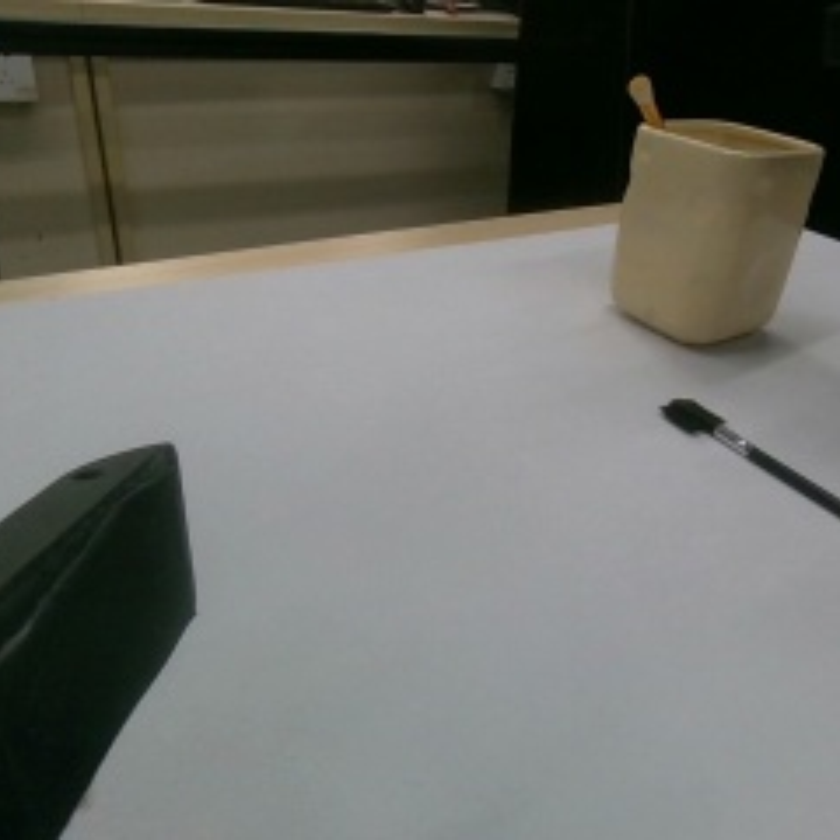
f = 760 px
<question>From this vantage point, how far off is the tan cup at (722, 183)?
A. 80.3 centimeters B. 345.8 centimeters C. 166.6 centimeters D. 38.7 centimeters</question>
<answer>D. 38.7 centimeters</answer>
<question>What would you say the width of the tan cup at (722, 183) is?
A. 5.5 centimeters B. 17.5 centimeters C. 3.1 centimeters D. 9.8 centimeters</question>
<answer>D. 9.8 centimeters</answer>
